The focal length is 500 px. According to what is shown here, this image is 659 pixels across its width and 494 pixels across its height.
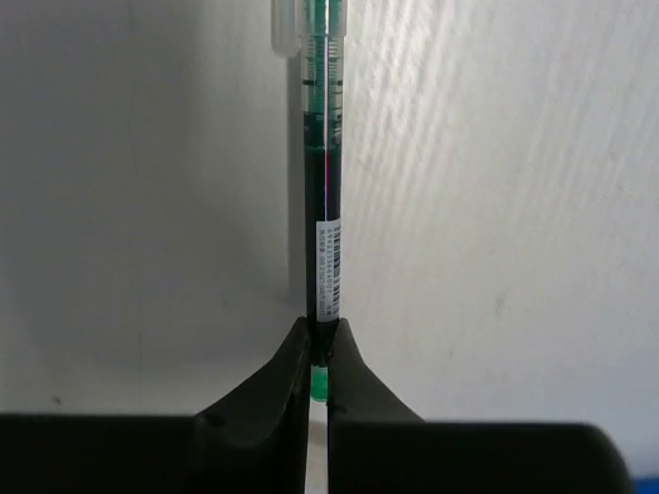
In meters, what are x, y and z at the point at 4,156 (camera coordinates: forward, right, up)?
(0.128, -0.082, 0.023)

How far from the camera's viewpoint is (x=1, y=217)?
5.27 inches

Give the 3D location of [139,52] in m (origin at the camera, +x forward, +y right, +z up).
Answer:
(0.122, -0.045, 0.047)

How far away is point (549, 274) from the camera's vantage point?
165 millimetres

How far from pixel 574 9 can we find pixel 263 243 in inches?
4.14

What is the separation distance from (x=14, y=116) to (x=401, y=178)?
0.330 ft

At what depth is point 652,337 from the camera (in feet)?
0.602

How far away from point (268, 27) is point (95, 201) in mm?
65

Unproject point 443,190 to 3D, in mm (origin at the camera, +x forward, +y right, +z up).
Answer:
(147, 34, 17)

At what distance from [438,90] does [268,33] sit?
4.7 centimetres

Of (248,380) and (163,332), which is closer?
(248,380)

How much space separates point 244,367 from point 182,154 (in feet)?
0.236

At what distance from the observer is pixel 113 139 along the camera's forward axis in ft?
0.425

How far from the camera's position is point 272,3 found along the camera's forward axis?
12.2cm

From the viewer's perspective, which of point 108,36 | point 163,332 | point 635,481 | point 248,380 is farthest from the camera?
point 635,481

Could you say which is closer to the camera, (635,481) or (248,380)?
(248,380)

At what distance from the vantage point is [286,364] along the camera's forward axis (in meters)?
0.105

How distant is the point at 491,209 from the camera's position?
152 mm

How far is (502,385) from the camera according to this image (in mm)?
183

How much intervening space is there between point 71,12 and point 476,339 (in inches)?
5.94

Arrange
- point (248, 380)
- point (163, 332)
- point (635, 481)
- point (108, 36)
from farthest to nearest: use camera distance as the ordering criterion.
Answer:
1. point (635, 481)
2. point (163, 332)
3. point (108, 36)
4. point (248, 380)

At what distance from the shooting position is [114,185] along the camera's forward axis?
0.134 metres

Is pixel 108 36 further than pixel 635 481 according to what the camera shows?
No
